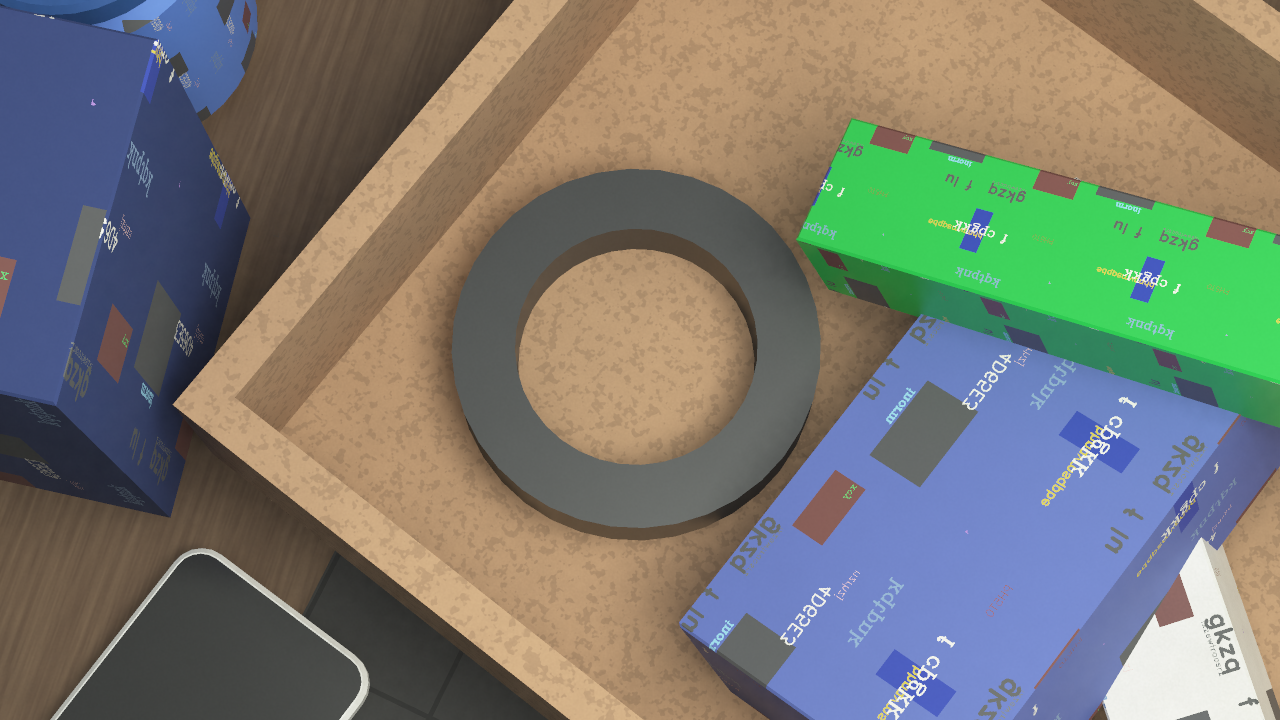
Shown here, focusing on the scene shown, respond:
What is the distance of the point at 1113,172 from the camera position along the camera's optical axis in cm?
87.0

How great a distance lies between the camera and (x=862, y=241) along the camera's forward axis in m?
0.777

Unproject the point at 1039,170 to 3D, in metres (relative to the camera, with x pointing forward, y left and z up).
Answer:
(0.768, -0.115, 0.055)

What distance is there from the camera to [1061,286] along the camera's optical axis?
751 mm

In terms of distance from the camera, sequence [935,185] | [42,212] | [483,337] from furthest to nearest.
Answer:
[483,337]
[935,185]
[42,212]

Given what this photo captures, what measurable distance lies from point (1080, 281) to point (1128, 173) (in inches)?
5.17

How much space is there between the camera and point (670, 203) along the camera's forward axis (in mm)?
843

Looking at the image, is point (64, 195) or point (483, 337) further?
point (483, 337)

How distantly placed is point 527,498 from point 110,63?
207 millimetres

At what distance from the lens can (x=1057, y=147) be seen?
2.861 feet

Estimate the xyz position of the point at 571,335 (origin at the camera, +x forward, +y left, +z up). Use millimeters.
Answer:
(858, 22, 8)

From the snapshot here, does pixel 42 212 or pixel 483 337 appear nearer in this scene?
pixel 42 212

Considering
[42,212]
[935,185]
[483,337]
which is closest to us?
[42,212]

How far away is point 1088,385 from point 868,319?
103mm

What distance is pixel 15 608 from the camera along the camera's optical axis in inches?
33.11

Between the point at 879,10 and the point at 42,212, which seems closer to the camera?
the point at 42,212

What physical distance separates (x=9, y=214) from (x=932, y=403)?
0.273 metres

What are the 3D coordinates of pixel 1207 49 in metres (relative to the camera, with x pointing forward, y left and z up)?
(0.829, -0.177, 0.097)

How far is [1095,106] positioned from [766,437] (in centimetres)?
16.2

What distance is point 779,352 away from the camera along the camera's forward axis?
2.729 ft

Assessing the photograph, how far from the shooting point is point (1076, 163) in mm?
871

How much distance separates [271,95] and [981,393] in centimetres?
26.1

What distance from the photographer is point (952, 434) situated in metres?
0.780
